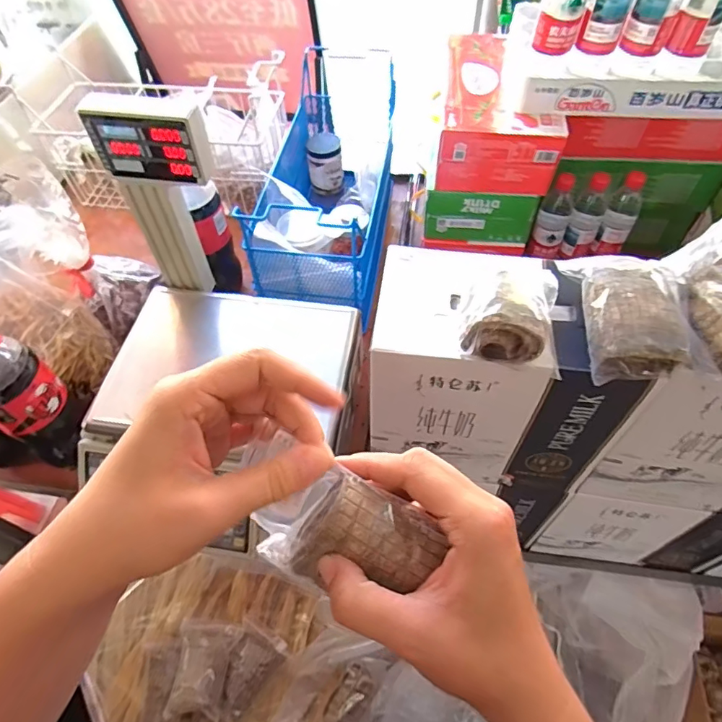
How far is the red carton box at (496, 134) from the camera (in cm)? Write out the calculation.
Opposite edges: (500, 36), (500, 194)
Actual span ~ 30.1 cm
Span in pixels = 194 - 36 = 158 px
Focal length ~ 490 px
Depth = focal length * actual span / span in pixels = 490 * 30.1 / 158 = 93.3 cm
